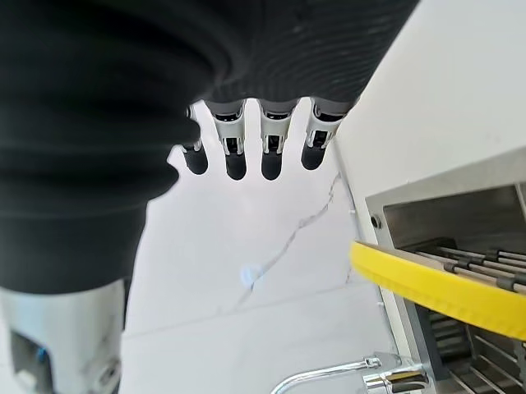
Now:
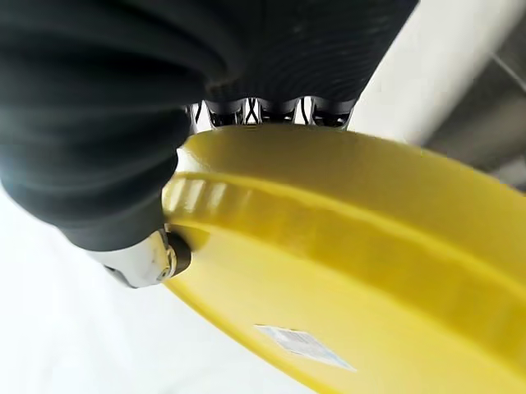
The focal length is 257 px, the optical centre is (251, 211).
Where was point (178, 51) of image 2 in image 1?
on the gripper
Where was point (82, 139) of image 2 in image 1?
on the gripper
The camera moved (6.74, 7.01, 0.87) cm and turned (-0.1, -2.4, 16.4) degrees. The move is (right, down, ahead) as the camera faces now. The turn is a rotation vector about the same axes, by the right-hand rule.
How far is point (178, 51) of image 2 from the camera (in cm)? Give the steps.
Same point in image 1: it moves with the camera, so can't triangulate
Estimated depth ≈ 4.9 cm
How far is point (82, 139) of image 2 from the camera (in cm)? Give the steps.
Same point in image 1: it moves with the camera, so can't triangulate
Estimated depth ≈ 4.8 cm
